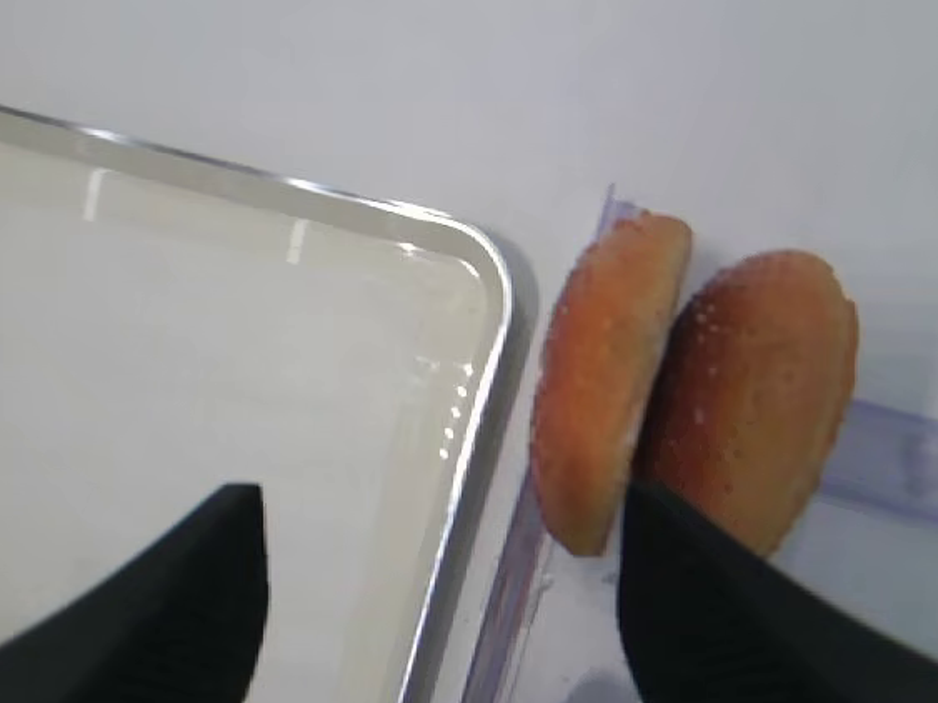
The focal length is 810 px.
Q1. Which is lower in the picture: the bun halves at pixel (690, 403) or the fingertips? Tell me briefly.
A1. In the picture, the fingertips appear lower than the bun halves at pixel (690, 403).

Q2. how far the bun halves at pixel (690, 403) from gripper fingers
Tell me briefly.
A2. Estimated at 9.8 cm.

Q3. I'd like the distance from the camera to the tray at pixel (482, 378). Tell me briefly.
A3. About 28.8 cm from the camera.

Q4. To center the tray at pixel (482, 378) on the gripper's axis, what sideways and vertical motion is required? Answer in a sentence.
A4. It's 1.5 cm to the right and 4.1 cm down in the gripper's frame.

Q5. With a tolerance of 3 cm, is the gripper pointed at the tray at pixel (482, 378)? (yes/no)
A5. no

